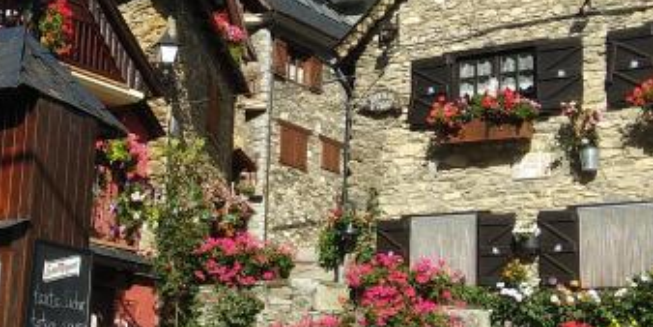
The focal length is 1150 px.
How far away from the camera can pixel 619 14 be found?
18.8 meters

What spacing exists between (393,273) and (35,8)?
18.9 ft

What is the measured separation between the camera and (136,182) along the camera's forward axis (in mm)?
13291

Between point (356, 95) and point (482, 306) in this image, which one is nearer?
point (482, 306)

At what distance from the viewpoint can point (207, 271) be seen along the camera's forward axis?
1228 centimetres

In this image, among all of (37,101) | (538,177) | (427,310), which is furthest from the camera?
(538,177)

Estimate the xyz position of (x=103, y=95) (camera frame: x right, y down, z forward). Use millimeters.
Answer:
(-3073, -935, 15643)

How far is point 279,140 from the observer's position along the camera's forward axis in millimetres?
26059

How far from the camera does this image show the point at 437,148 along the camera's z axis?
65.0ft

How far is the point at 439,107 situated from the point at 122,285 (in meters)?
7.45

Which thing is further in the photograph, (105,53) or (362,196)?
(362,196)

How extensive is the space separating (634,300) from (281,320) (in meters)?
6.24

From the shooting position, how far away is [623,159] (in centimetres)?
1825

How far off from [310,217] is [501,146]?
8498 mm

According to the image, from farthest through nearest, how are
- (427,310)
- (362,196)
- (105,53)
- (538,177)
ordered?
(362,196)
(538,177)
(105,53)
(427,310)

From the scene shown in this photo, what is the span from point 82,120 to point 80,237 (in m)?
0.68

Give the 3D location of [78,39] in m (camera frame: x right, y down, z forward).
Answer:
(-3.30, -1.65, 15.07)

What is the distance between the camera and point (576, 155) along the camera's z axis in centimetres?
1856

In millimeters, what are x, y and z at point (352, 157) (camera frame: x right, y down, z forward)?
(470, -109, 21980)

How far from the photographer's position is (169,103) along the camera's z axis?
17.4m

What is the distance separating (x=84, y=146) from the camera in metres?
6.62

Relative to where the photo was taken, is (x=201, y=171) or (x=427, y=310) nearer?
(x=427, y=310)

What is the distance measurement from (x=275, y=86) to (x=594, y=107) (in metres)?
9.14
